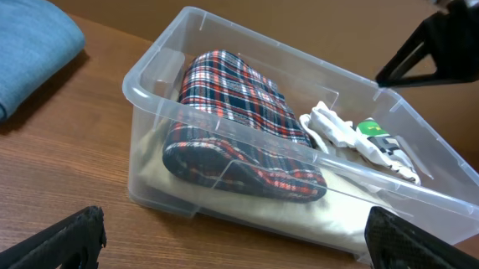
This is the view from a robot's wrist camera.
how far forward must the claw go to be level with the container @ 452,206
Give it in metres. 0.117 metres in the pointing direction.
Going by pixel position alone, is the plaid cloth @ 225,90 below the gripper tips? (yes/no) No.
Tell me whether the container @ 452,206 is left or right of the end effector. right
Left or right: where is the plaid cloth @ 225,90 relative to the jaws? My answer: left.
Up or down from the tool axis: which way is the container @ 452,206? To aim directly at the container @ 452,206, the end effector must shift, in its own frame, down.
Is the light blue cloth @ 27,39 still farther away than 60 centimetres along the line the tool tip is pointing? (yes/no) No
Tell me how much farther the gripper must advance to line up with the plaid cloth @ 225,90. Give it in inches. Looks like 9.3 inches.
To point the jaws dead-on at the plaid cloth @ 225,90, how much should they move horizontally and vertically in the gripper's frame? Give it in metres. It's 0.013 metres left and 0.034 metres down in the gripper's frame.
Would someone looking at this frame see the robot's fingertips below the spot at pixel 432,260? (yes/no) No.
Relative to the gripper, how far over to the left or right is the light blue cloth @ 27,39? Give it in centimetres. Approximately 26.0 centimetres left.
